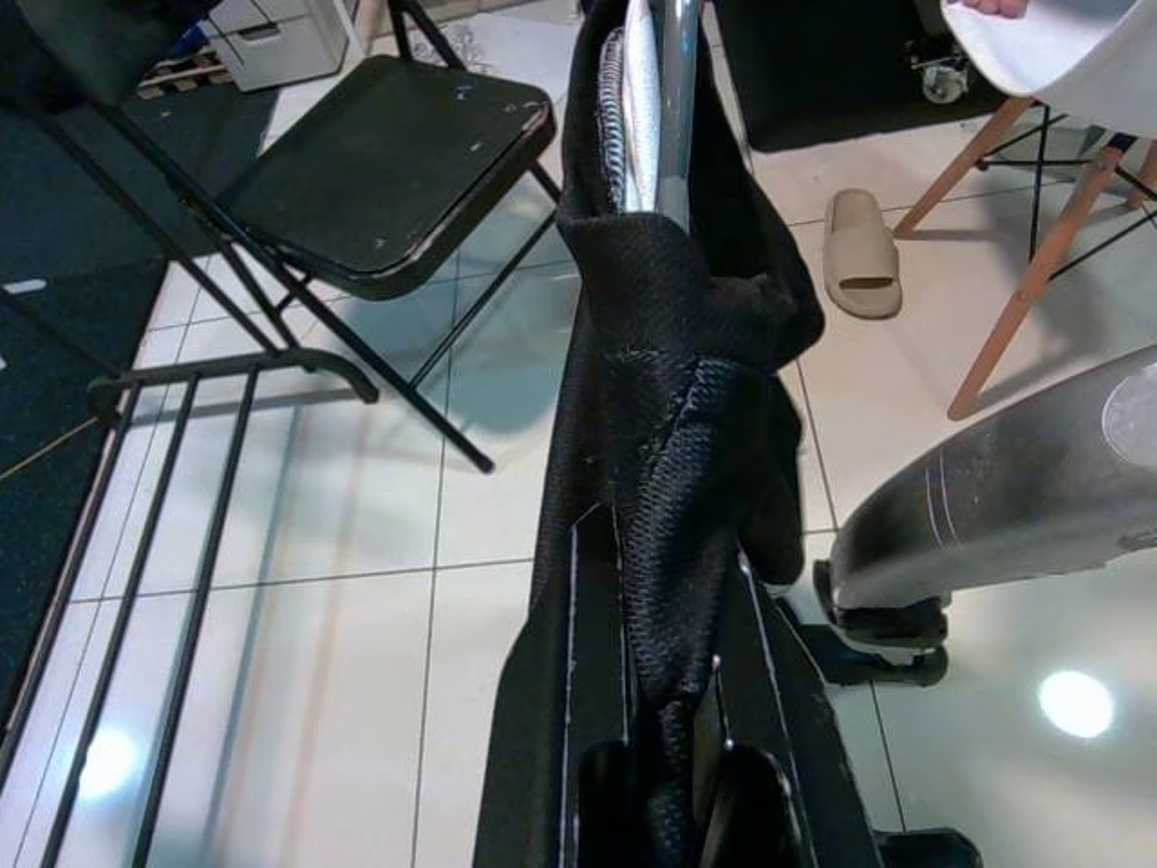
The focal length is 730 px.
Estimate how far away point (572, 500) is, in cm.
11.0
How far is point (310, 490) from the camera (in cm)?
107.7
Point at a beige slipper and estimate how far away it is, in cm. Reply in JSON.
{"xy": [863, 254], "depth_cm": 111.9}
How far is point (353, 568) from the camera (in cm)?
100.2
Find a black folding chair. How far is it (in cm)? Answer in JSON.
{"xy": [389, 152], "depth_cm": 91.9}
